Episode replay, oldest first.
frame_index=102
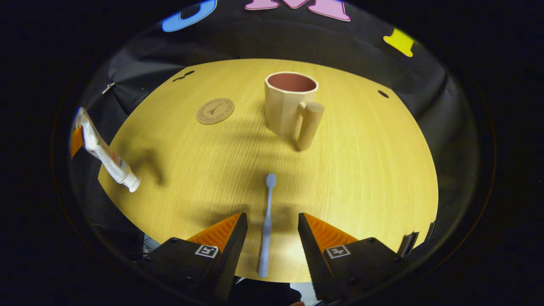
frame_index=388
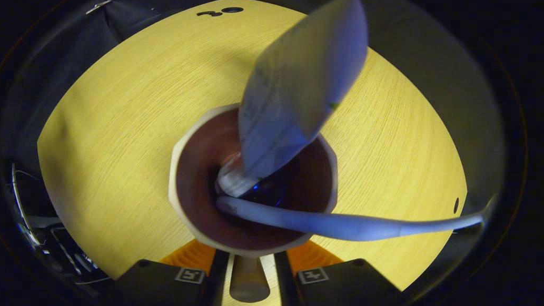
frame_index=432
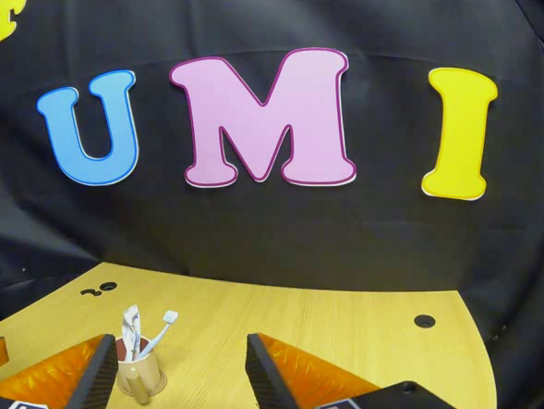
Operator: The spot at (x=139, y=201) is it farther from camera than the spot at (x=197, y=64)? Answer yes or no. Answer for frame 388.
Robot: no
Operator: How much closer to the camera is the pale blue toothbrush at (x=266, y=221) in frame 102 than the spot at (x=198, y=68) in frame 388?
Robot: 43 mm
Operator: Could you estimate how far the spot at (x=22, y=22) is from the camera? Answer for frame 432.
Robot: around 485 mm
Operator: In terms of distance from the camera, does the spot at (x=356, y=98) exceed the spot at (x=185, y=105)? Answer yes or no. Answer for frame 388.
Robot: yes
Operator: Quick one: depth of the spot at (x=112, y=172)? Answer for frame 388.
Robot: around 152 mm
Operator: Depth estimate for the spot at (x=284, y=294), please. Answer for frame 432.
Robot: around 738 mm
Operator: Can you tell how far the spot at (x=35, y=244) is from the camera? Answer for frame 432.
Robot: around 790 mm
